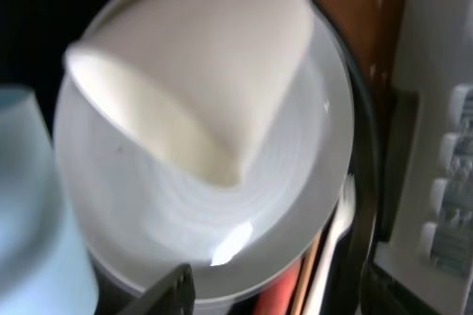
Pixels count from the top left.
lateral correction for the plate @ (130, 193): Left
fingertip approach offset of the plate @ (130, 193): 6.4 centimeters
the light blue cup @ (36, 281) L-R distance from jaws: 7.2 centimeters left
